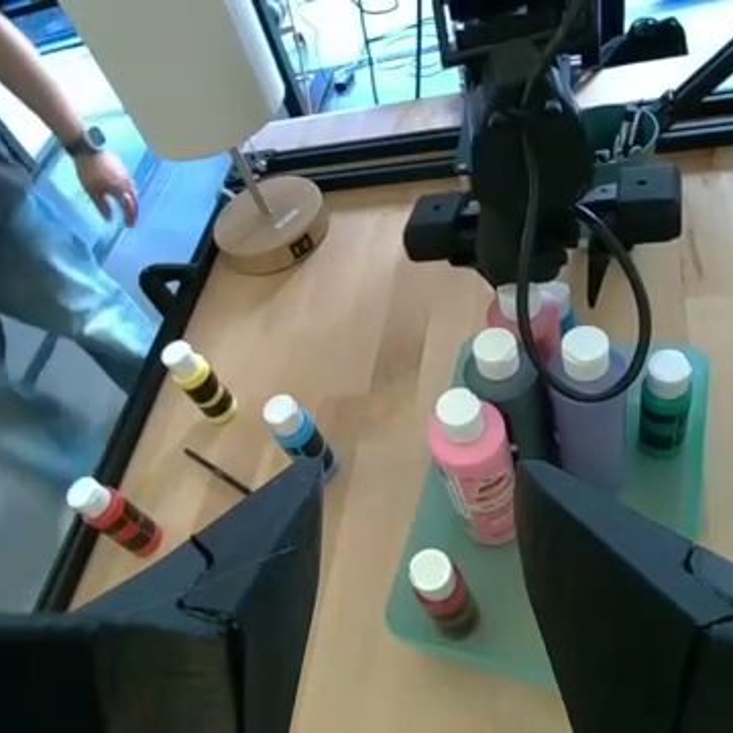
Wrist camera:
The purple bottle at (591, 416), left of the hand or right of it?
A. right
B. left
A
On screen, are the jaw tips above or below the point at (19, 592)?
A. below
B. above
B
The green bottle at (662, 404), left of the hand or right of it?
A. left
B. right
B
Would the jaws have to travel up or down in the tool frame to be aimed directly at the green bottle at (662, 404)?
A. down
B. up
A
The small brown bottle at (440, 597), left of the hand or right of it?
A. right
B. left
A
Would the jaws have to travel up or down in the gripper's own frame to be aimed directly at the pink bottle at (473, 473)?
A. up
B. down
B
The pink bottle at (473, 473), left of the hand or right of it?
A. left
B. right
B
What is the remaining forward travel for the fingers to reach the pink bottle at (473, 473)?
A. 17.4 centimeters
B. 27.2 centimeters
B
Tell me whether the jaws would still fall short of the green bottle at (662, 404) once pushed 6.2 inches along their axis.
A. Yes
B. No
A
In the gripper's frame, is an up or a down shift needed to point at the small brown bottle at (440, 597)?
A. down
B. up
A
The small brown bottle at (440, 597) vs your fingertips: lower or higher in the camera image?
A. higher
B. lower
B
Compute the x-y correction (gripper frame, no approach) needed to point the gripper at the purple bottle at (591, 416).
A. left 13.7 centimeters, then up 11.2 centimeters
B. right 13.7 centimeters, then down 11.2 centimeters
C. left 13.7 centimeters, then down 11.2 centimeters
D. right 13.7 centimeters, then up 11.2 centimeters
B
